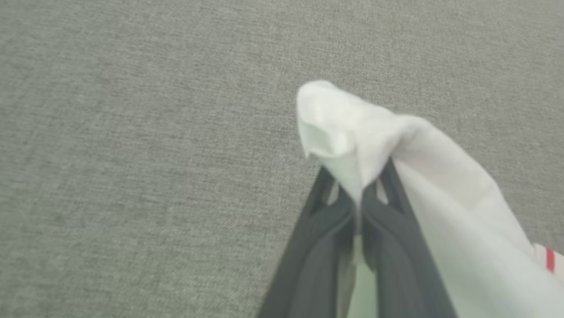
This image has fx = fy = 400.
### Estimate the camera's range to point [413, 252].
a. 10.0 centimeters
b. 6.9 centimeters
b.

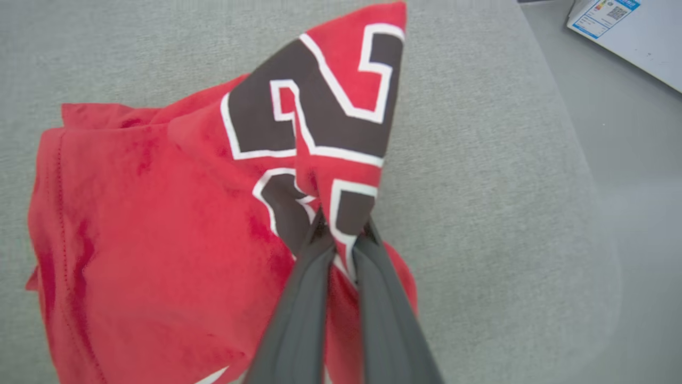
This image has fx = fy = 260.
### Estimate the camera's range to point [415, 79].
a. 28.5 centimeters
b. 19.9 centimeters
b.

